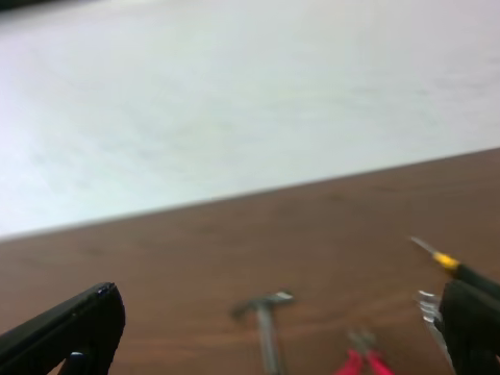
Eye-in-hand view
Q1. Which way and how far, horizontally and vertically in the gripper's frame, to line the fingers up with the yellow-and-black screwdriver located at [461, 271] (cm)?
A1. 19.6 centimeters to the right; 15.8 centimeters down

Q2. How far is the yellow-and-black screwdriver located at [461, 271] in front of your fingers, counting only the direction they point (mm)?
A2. 215 millimeters

